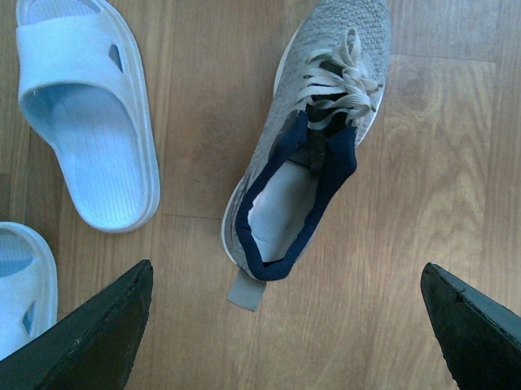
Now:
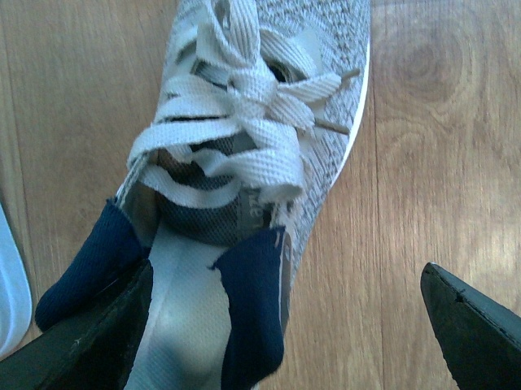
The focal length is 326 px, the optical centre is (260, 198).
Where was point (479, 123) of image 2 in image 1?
[439, 125]
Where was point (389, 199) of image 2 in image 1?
[387, 161]
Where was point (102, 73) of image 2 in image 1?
[230, 65]
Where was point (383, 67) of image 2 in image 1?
[390, 87]
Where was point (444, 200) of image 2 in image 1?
[417, 165]
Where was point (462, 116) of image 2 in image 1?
[431, 120]
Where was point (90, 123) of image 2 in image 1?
[217, 93]
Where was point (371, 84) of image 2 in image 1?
[384, 95]
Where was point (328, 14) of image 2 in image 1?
[372, 53]
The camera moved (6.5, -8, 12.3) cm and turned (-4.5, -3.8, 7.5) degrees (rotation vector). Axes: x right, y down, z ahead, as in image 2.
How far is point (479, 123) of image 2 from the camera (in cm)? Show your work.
Match in image 1: (439, 125)
Lens distortion: small
Without the rotation = (439, 125) rotated by (4.5, 3.8, -7.5) degrees = (459, 68)
Parallax in y = 68 − 123 = -55 px
Pixels from centre = 68 − 198 = -130 px
Depth = (focal length × move down − pixels from centre × move ahead) / parallax = (326 × (-8) − (-130) × 12.3) / (-55) = (-2608 − (-1599)) / (-55) = -1009 / (-55) = 18.3 cm
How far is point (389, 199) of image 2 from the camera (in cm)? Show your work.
Match in image 1: (387, 161)
Lens distortion: small
Without the rotation = (387, 161) rotated by (4.5, 3.8, -7.5) degrees = (407, 115)
Parallax in y = 115 − 199 = -84 px
Pixels from centre = 115 − 198 = -83 px
Depth = (focal length × move down − pixels from centre × move ahead) / parallax = (326 × (-8) − (-83) × 12.3) / (-84) = (-2608 − (-1020.9)) / (-84) = -1587.1 / (-84) = 18.9 cm
